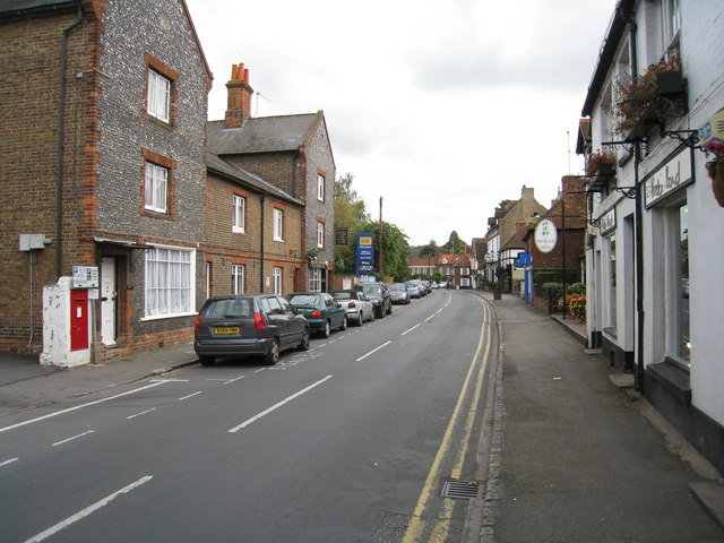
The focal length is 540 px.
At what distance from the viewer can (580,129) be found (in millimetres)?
16500

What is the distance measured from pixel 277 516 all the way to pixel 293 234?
2327 cm

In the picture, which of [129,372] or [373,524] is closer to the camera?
[373,524]

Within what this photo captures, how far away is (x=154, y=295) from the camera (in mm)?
15055

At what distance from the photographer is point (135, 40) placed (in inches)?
556

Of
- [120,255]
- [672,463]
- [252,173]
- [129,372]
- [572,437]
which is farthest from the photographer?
[252,173]

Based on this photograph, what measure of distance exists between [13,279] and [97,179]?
10.1 ft

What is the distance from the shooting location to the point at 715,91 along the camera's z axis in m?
5.23

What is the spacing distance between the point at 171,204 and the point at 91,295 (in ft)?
14.7

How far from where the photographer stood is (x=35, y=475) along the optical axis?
529 centimetres

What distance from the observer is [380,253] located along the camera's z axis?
42750 mm

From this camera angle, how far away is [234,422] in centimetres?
723

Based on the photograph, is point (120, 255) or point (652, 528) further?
point (120, 255)

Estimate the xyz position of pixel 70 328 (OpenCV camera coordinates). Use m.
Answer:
(-6.24, 1.22, 11.62)

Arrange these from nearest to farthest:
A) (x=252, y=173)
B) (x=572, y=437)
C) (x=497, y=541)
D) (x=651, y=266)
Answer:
(x=497, y=541)
(x=572, y=437)
(x=651, y=266)
(x=252, y=173)

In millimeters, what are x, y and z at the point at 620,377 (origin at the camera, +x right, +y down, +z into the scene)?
(4601, 1883, 9648)

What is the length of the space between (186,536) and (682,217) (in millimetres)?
6894

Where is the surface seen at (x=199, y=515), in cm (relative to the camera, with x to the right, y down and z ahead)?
(-129, 194, 431)

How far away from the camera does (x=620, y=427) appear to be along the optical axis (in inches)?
268

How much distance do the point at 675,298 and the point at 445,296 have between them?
45.3 metres

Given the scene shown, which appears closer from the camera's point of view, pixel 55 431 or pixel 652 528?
pixel 652 528

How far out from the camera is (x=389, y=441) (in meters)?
6.40

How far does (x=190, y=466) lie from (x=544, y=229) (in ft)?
58.7
